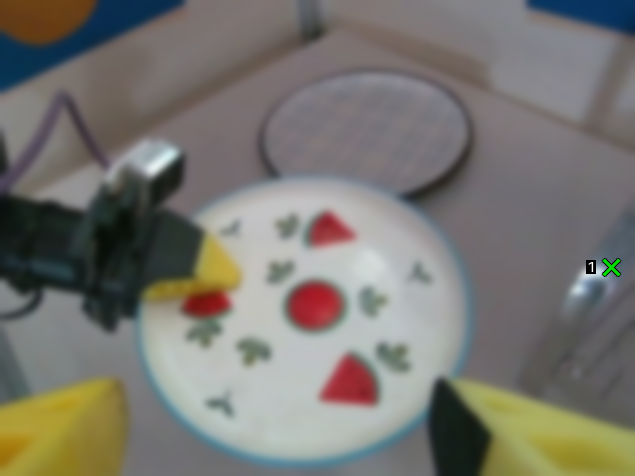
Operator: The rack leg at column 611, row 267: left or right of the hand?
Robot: right
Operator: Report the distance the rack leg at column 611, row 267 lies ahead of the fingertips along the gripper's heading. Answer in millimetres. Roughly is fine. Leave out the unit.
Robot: 192
